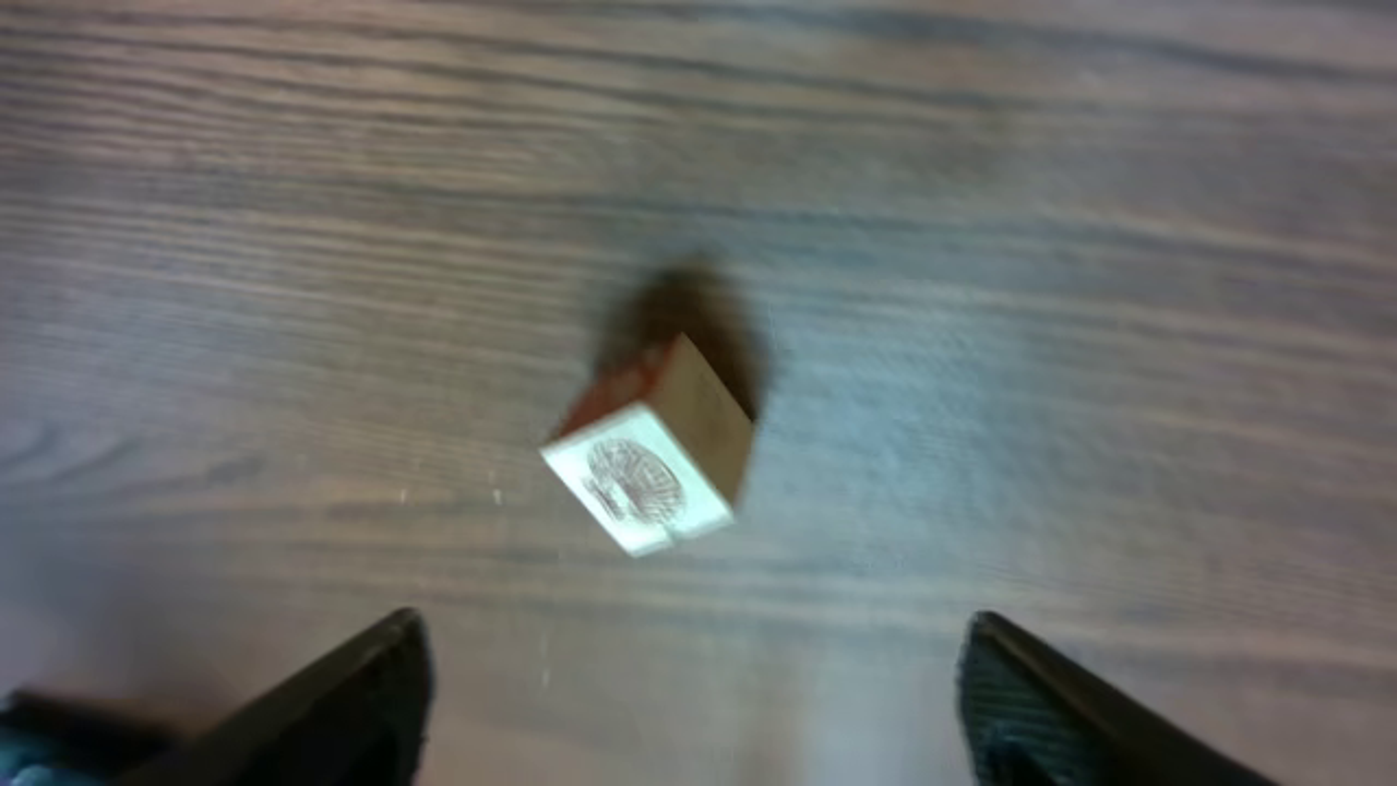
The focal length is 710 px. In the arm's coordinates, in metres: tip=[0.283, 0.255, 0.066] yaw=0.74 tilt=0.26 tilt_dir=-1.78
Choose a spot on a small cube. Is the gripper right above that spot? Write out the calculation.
Small cube: pixel (647, 448)
Spot straight below the gripper: (765, 371)
Gap right in the picture ≈ -0.018 m
Gap up in the picture ≈ -0.002 m
Picture right, in the arm's axes = (cos(yaw), sin(yaw)) = (cos(0.74), sin(0.74)) = (0.738, 0.674)
Picture up, in the arm's axes = (-sin(yaw), cos(yaw)) = (-0.674, 0.738)
Move = gap right × picture right + gap up × picture up = -0.018 × (0.738, 0.674) + (-0.002) × (-0.674, 0.738) = (-0.012, -0.014) m
Goal = tip + move = (0.283, 0.255) + (-0.012, -0.014) = (0.271, 0.241) m
Length of the move = √((-0.012)² + (-0.014)²) = 0.018 m
Lined up (within 0.02 m)? 0.018 < 0.02, so yes
